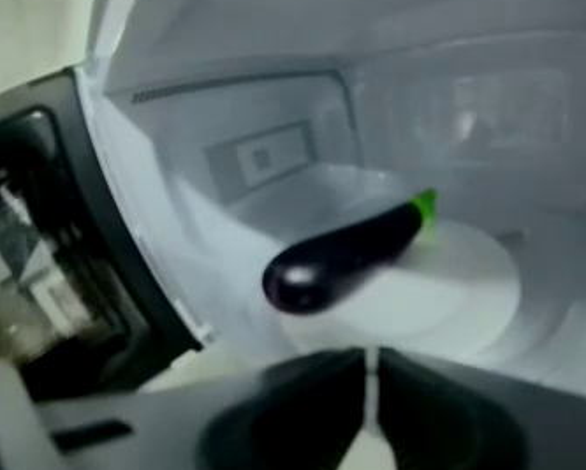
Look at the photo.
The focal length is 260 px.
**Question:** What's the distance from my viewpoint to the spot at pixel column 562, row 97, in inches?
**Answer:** 5.2 inches

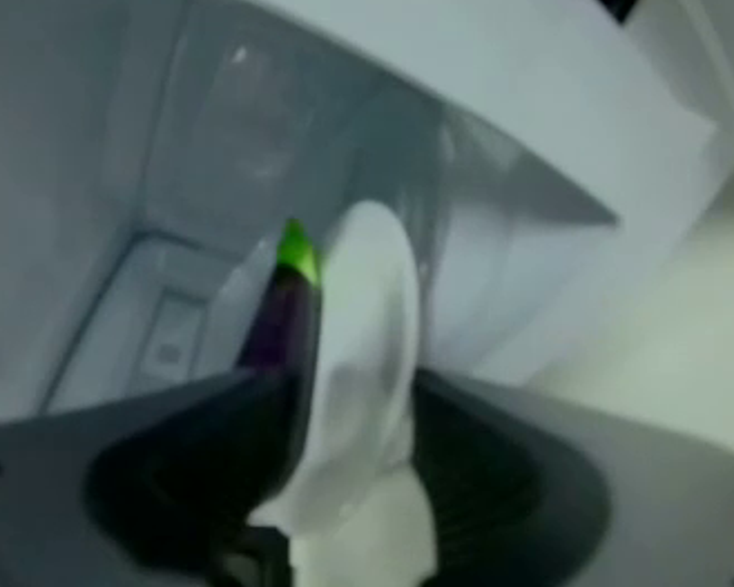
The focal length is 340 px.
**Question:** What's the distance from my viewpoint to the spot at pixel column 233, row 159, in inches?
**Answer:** 11.4 inches

